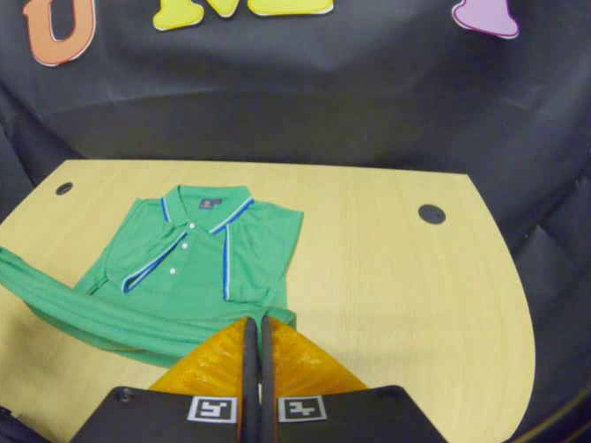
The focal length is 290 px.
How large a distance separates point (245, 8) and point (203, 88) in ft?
0.675

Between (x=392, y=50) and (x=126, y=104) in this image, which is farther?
(x=126, y=104)

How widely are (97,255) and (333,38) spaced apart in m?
0.602

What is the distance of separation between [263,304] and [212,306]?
0.069 m

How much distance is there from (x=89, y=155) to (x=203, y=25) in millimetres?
533

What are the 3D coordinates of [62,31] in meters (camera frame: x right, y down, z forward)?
(-0.545, -0.514, 0.342)

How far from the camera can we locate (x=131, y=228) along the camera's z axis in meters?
0.449

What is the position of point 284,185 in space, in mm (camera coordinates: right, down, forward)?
(-22, -81, 560)

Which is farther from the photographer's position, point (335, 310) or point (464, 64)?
point (464, 64)

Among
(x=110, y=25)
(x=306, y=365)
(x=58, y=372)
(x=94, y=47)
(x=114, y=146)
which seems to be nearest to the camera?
(x=306, y=365)

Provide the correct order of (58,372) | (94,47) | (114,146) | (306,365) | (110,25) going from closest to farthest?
(306,365) → (58,372) → (110,25) → (94,47) → (114,146)

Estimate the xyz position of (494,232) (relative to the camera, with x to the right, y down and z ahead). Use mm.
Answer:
(383, 33, 443)

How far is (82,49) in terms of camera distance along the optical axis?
39.3 cm

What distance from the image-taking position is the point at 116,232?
43.9 cm

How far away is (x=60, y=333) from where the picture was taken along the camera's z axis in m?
0.278

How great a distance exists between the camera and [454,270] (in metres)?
0.389

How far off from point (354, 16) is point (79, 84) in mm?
646

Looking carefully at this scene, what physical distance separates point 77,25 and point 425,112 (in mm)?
811

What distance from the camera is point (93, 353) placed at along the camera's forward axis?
269mm

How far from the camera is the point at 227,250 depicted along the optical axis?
0.420 metres

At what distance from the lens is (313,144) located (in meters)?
0.572

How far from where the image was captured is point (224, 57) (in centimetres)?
43.4
